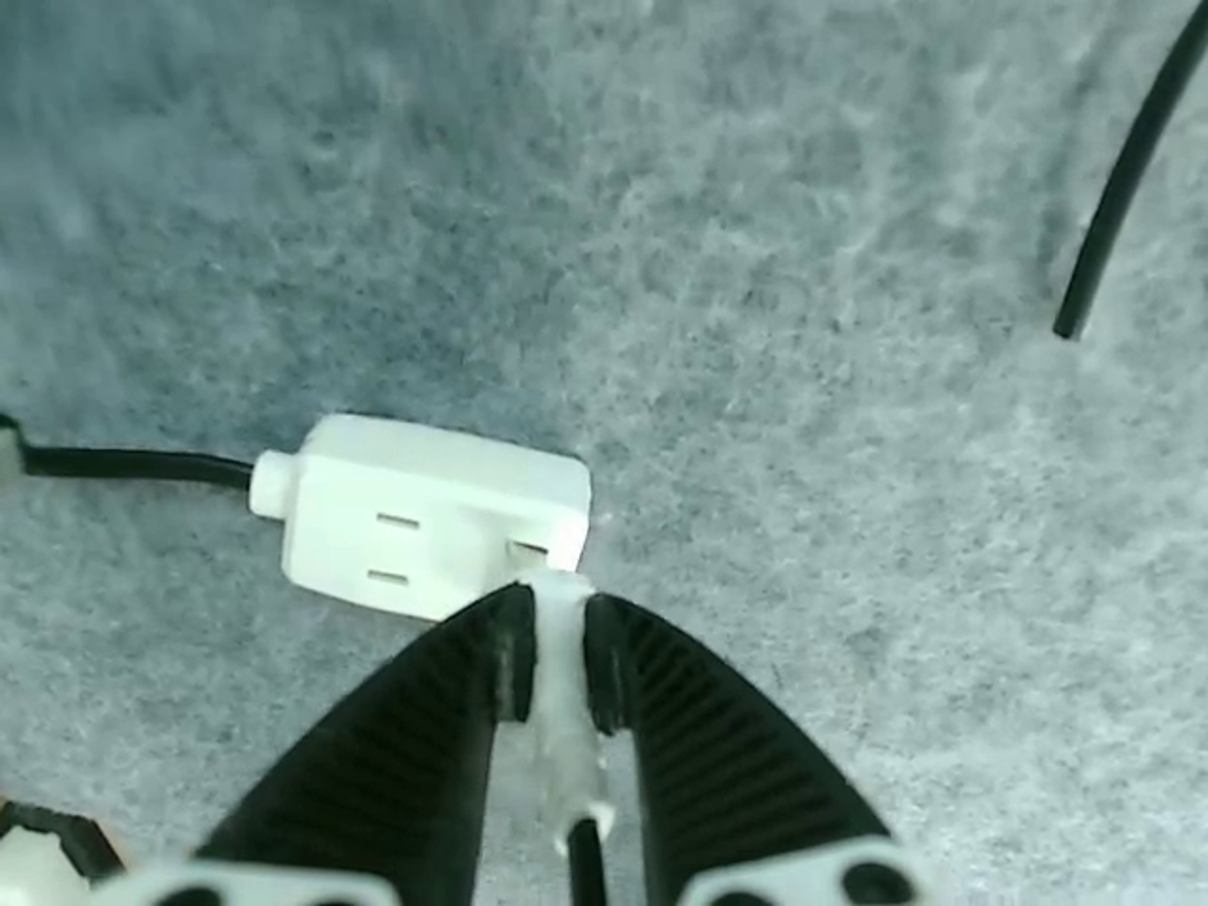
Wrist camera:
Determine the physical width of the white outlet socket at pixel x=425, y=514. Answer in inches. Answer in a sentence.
The white outlet socket at pixel x=425, y=514 is roughly 1.2 in across.

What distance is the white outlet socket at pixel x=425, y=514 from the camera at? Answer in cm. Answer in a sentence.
The distance from the camera to the white outlet socket at pixel x=425, y=514 is 13.7 cm.

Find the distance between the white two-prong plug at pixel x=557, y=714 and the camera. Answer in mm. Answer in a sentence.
The depth of the white two-prong plug at pixel x=557, y=714 is 111 mm.

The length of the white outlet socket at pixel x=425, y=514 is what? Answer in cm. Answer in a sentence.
The longest side of the white outlet socket at pixel x=425, y=514 is approximately 5.5 cm.

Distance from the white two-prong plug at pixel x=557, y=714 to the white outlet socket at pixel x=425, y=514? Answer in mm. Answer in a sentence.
The straight-line distance between the white outlet socket at pixel x=425, y=514 and the white two-prong plug at pixel x=557, y=714 is 42 mm.

